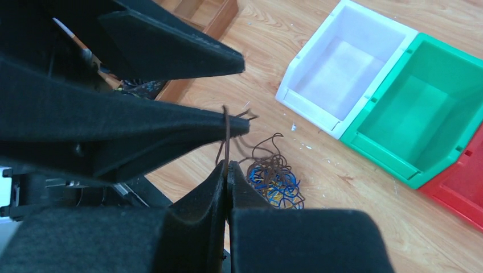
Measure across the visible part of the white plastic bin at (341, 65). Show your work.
Actual size ≈ 18.6 cm
Edge pixels: (303, 116), (378, 14)
Size in the image = √((378 − 303)² + (116 − 14)²) = 127 px
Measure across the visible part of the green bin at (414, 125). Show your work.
Actual size ≈ 18.4 cm
Edge pixels: (385, 169), (463, 52)
Size in the image = √((463 − 385)² + (169 − 52)²) = 141 px
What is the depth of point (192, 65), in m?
0.137
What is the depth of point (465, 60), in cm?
32.3
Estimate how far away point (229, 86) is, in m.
0.458
